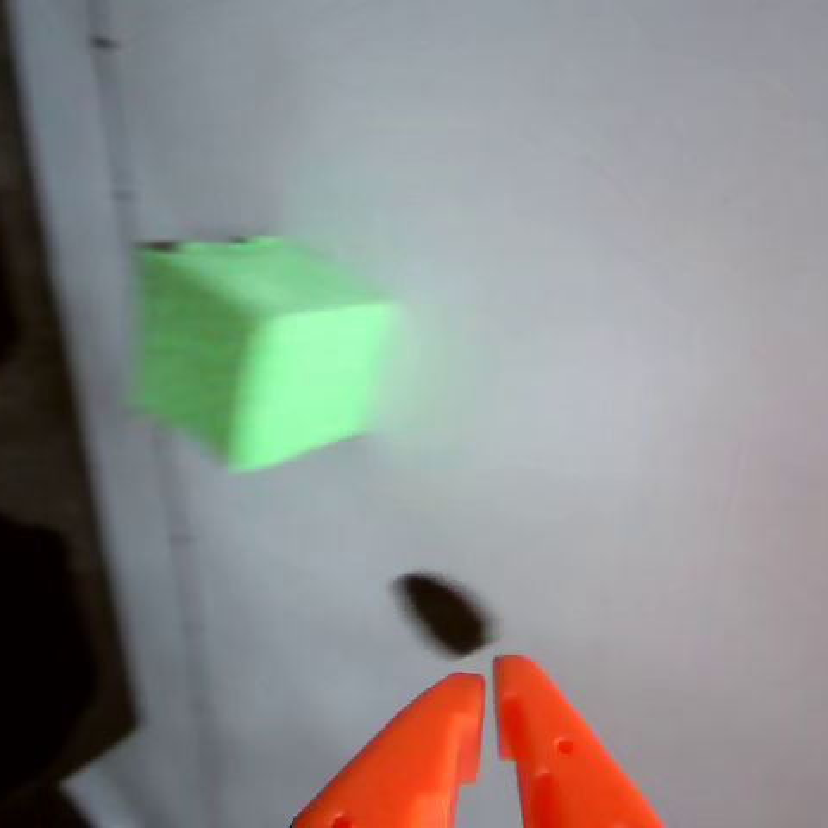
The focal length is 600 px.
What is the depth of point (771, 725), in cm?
10.1
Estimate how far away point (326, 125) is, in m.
0.112
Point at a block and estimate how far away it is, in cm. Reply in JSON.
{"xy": [263, 340], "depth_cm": 9.5}
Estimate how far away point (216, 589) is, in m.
0.192
